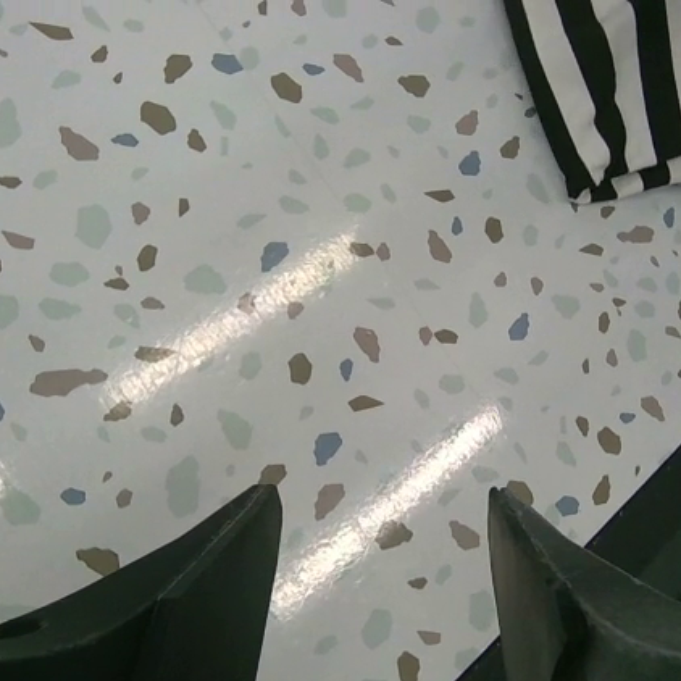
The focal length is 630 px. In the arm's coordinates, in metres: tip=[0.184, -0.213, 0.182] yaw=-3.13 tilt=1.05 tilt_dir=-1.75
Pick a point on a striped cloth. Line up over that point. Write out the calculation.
Striped cloth: at (659, 92)
Going straight down, the gripper lands at: (282, 501)
Offset right in the image: about 0.207 m
Offset up in the image: about 0.244 m
Image right, in the arm's axes = (cos(yaw), sin(yaw)) = (cos(-3.13), sin(-3.13)) = (-1.000, -0.012)
Image up, in the arm's axes = (-sin(yaw), cos(yaw)) = (0.012, -1.000)
Move = offset right * image right + offset up * image up = 0.207 * (-1.000, -0.012) + 0.244 * (0.012, -1.000) = (-0.204, -0.246) m
Goal = tip + move = (0.184, -0.213) + (-0.204, -0.246) = (-0.020, -0.459) m
Distance to move = sqrt((-0.204)^2 + (-0.246)^2) = 0.320 m
Lined up before the move (within 0.02 m)? 0.320 >= 0.02, so no
